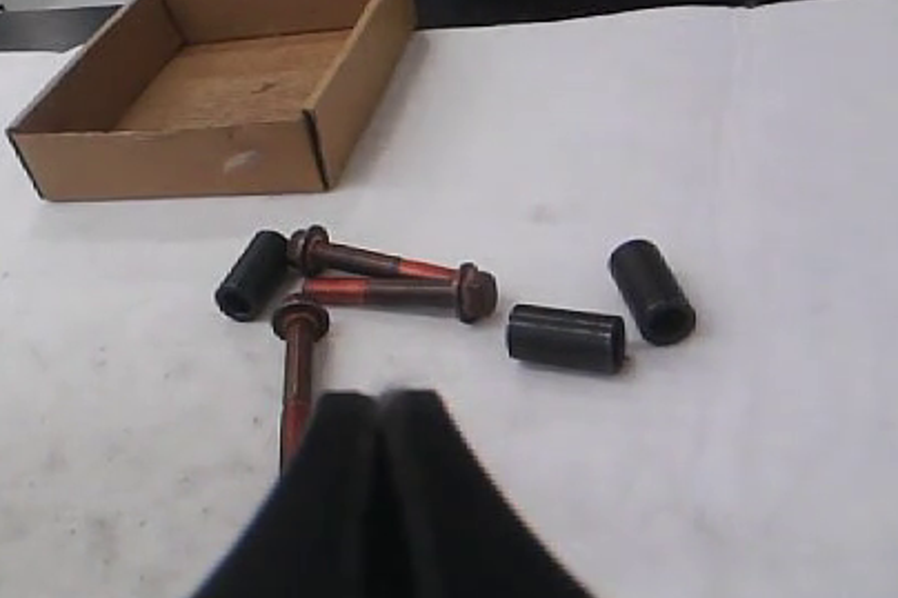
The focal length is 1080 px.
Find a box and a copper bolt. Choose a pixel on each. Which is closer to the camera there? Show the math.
Box: pixel (234, 83), depth ~ 56.7 cm
Copper bolt: pixel (314, 252), depth ~ 40.6 cm
Compare the depths: 40.6 < 56.7
Closer to the camera: copper bolt
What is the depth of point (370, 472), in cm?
9.7
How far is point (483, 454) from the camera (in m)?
0.32
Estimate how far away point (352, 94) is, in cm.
48.1
